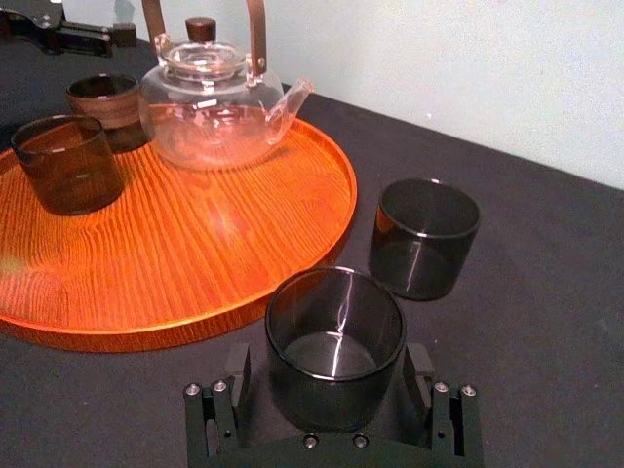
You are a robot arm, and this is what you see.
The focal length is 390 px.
lens-to-spot at [331, 117] distance:
49.1 centimeters
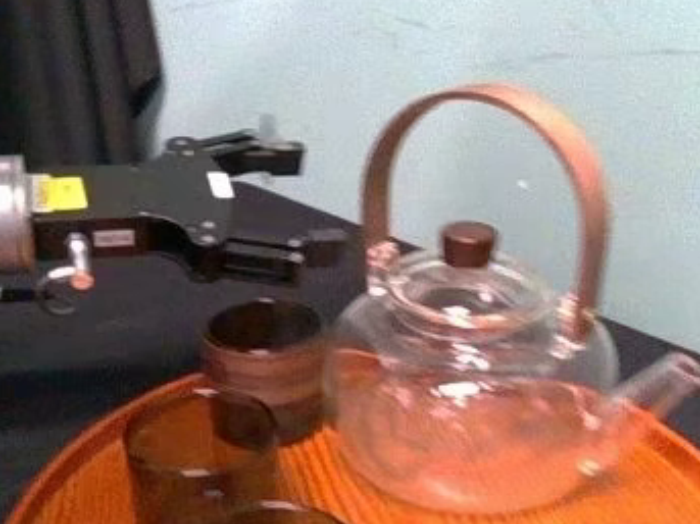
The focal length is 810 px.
lens-to-spot at [294, 406] distance:
42.2 centimeters
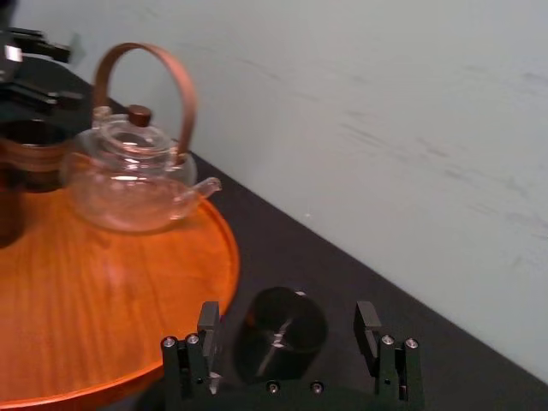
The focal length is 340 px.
lens-to-spot at [428, 267] distance:
46.2 centimeters
